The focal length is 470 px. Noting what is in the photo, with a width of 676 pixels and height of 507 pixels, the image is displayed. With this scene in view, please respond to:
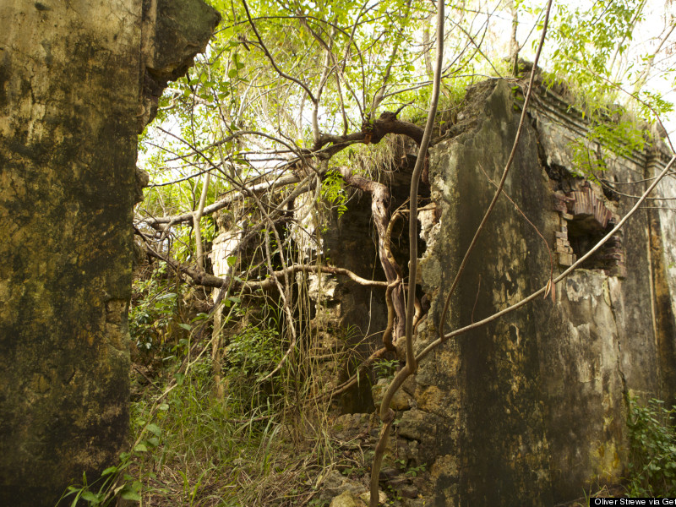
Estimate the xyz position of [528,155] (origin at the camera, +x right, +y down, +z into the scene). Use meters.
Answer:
(1.72, -0.89, 4.26)

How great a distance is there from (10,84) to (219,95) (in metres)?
1.44

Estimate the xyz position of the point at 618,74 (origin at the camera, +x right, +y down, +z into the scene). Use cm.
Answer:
(323, -205, 543)

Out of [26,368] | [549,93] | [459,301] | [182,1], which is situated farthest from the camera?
[549,93]

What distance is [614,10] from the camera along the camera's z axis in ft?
14.3

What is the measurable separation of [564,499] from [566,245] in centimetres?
221

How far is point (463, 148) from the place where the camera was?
3549 mm

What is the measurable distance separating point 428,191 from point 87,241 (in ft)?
14.2

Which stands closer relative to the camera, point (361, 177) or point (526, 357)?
point (526, 357)

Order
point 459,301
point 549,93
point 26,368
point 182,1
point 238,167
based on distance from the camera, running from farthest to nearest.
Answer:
1. point 549,93
2. point 238,167
3. point 459,301
4. point 182,1
5. point 26,368

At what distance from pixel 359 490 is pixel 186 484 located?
3.65ft

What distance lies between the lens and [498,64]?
4575 mm

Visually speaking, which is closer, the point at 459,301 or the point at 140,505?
the point at 140,505

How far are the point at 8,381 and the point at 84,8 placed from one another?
1316mm

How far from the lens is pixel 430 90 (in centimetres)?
426

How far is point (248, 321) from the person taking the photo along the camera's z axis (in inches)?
182

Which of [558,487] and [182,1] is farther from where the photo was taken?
[558,487]

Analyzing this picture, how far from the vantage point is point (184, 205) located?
6.09 metres

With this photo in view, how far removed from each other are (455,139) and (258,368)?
2.33 m

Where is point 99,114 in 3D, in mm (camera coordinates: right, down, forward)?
(-867, -505, 1719)

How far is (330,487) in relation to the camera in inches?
115

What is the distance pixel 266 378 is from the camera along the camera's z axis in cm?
318

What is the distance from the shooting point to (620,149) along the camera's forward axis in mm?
4628
